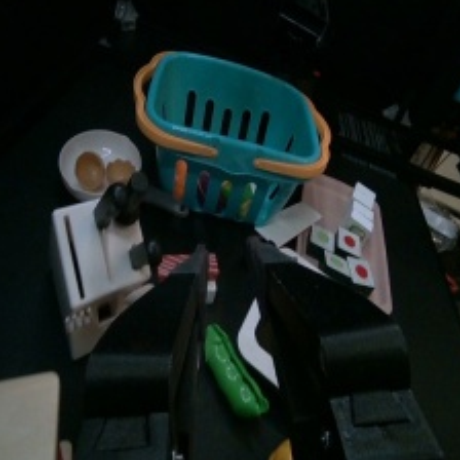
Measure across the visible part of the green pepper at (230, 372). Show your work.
True size ≈ 3.0 cm
Endpoints: (217, 381), (243, 365)
Size in the image = √((243 - 217)² + (381 - 365)²) = 31 px
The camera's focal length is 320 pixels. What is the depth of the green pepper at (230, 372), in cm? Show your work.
Distance = focal length · true size / size in the image = 320 · 3.0 / 31 = 31.0 cm
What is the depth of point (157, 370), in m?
0.07
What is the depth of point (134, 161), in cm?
50.5
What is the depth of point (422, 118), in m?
0.82
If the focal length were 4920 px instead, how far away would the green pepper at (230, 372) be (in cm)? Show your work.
Distance = focal length · true size / size in the image = 4920 · 3.0 / 31 = 476.1 cm
